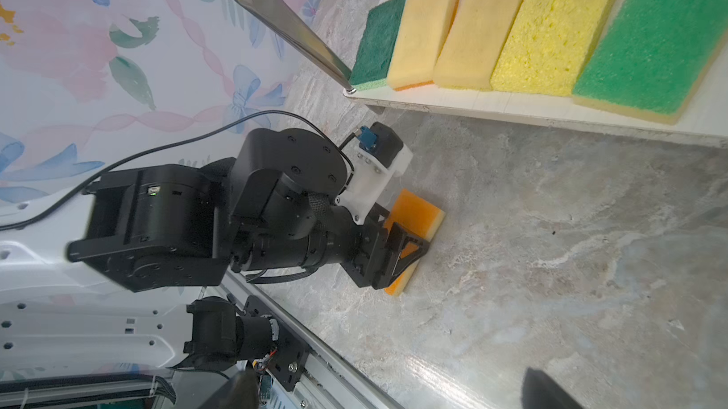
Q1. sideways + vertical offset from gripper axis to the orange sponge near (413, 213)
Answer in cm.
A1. right: 3.5 cm and down: 8.4 cm

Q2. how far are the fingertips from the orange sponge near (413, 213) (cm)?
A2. roughly 30.1 cm

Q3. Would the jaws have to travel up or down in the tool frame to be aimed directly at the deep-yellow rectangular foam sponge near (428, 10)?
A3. up

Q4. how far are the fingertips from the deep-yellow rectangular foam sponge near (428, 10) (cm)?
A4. roughly 39.6 cm

